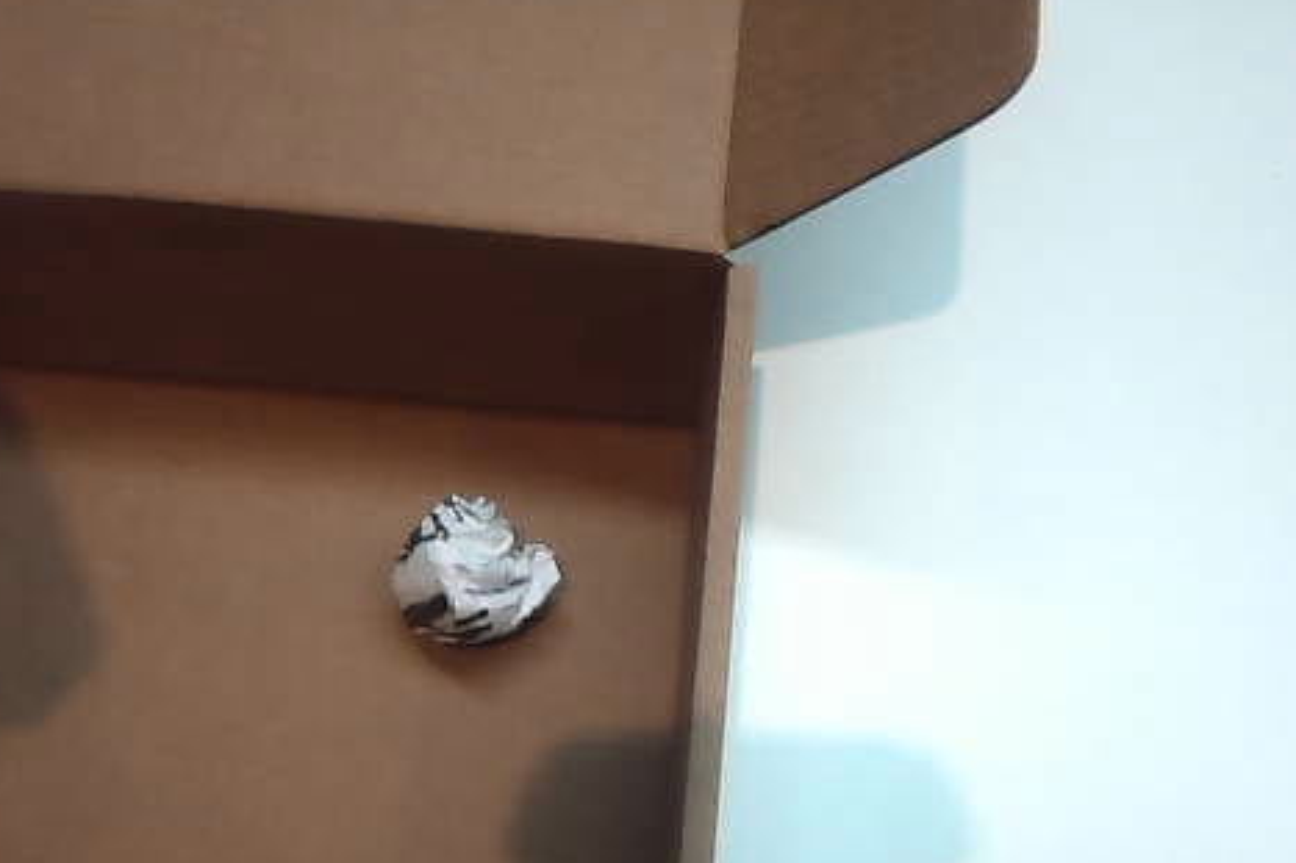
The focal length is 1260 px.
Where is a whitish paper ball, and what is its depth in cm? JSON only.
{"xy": [470, 584], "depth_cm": 24.5}
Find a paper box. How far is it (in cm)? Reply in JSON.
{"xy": [123, 281], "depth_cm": 25.5}
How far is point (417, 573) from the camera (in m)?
0.248
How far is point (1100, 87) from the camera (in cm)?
31.0
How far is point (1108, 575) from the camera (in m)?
0.269
